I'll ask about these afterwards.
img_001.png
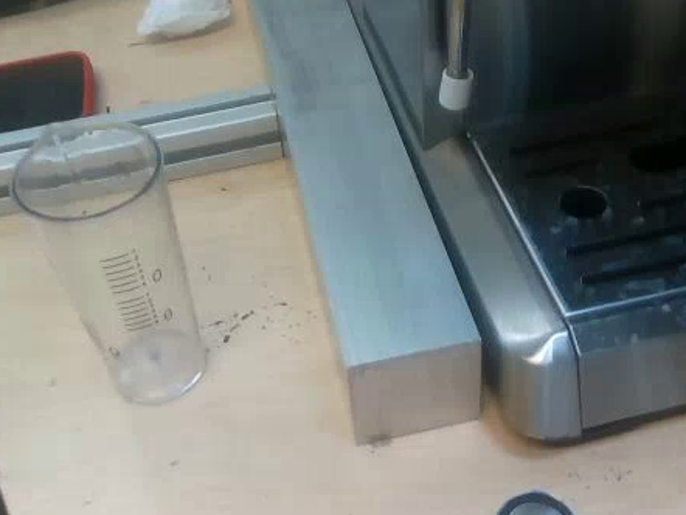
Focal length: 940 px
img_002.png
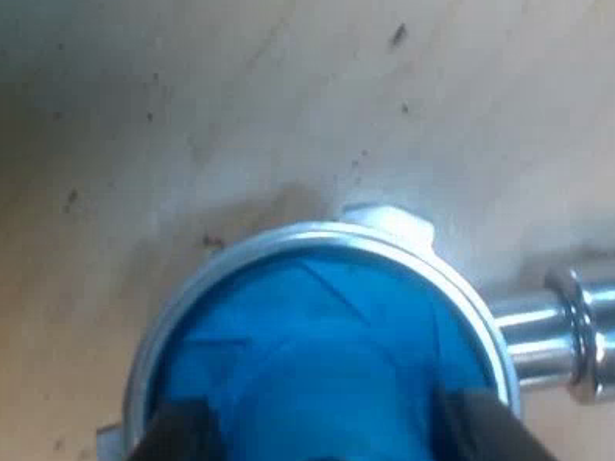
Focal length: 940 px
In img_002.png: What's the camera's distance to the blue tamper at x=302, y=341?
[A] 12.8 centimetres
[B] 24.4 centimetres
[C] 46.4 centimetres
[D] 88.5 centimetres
[A] 12.8 centimetres
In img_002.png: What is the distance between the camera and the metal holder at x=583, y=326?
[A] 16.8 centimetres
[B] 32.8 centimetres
[A] 16.8 centimetres
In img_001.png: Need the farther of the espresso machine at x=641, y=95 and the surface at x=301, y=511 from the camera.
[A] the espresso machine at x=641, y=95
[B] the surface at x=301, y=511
[A] the espresso machine at x=641, y=95
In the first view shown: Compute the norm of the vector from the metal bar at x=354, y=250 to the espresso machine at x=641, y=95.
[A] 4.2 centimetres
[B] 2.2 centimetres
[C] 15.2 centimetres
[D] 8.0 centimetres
[C] 15.2 centimetres
